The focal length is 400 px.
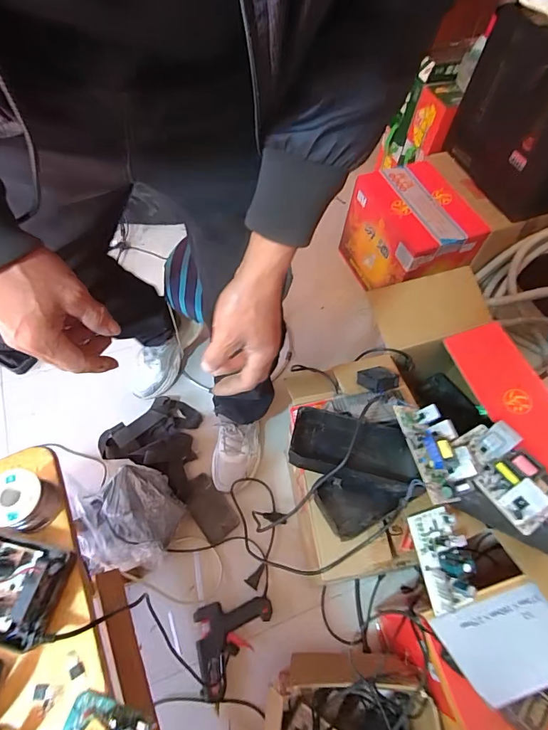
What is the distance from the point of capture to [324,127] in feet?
1.00

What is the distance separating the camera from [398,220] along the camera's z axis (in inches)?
41.48

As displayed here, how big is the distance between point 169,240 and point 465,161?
0.93 meters

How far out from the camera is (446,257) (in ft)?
3.67

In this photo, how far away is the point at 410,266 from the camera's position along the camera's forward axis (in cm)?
104.1

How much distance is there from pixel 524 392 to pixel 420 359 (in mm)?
223

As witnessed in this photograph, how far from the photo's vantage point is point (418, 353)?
0.93 meters

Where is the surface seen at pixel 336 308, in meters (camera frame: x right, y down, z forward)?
(0.195, -0.177, 1.245)

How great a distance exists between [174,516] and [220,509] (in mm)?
120

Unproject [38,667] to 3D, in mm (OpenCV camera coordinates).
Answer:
(-209, 269, 354)

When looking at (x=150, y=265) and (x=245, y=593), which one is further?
(x=150, y=265)

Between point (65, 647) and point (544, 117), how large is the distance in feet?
4.16

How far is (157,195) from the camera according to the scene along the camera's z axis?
4.283 feet

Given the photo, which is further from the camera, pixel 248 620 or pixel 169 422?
pixel 169 422

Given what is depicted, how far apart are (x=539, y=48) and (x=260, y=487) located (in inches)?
45.75

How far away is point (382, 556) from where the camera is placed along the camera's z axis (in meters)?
0.62

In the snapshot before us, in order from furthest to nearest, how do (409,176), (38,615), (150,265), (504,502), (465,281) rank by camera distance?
(150,265), (409,176), (465,281), (504,502), (38,615)

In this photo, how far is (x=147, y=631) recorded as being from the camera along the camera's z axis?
79.3cm

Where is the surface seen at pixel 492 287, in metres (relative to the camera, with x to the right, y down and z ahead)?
(0.638, -0.225, 1.160)

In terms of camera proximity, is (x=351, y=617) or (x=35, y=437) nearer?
(x=351, y=617)

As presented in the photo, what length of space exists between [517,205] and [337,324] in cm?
54.6

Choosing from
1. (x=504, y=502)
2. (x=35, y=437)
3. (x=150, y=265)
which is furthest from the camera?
(x=150, y=265)

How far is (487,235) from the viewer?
1059 millimetres
